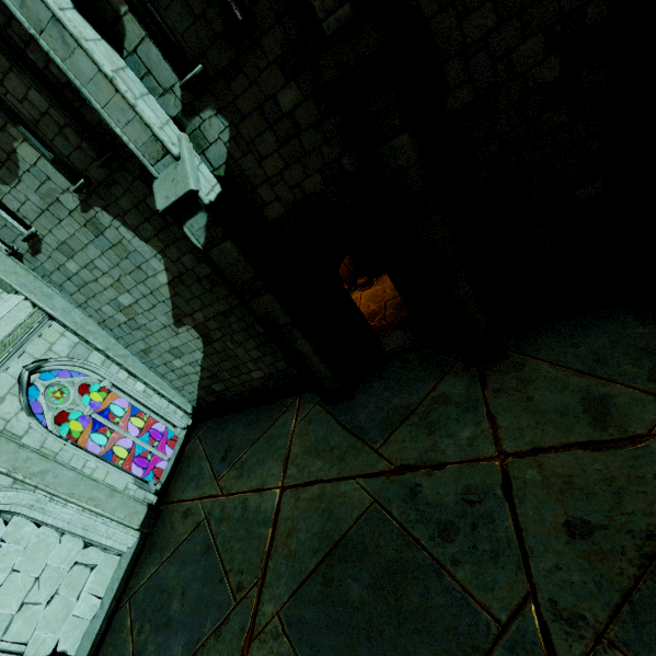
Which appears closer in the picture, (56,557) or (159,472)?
(56,557)

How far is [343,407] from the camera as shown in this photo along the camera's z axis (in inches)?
307

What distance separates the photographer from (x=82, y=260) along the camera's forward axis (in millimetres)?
7611

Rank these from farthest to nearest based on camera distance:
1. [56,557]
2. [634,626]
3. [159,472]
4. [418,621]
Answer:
1. [159,472]
2. [56,557]
3. [418,621]
4. [634,626]

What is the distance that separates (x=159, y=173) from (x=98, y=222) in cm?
230

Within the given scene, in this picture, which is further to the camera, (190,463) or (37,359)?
(190,463)

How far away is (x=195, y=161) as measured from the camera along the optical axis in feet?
18.5

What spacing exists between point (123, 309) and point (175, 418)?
3.70m

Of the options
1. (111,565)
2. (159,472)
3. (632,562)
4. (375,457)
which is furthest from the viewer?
(159,472)

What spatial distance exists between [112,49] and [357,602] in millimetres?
8607

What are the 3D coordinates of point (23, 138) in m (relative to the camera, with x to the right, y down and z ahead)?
(-5.23, -3.24, 5.99)

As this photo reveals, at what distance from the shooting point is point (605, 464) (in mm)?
4608

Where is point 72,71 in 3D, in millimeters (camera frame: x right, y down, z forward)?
(-3507, -3506, 4828)

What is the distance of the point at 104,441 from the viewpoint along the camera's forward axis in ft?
28.9

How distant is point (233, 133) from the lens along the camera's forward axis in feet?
18.2

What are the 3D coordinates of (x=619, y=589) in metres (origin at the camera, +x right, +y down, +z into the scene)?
(3.15, 2.84, 3.78)

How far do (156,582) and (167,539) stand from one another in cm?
86

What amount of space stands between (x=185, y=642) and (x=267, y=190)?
8015 millimetres

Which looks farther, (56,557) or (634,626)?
(56,557)

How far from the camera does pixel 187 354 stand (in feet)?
29.7

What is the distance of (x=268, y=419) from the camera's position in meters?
8.91

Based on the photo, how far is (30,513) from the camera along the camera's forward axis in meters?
6.96

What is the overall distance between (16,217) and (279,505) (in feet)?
26.0
